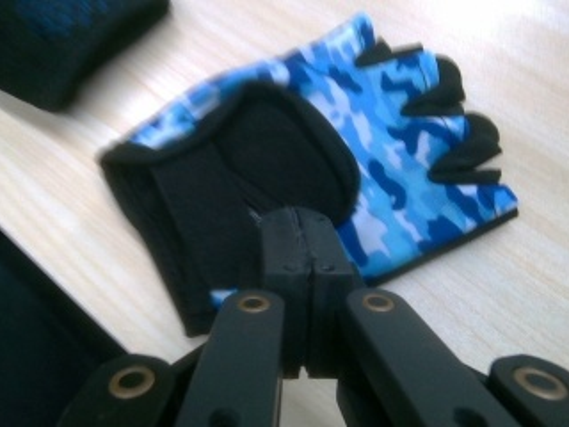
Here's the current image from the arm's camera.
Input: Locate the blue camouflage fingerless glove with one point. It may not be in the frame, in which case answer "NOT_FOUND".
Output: (376, 161)
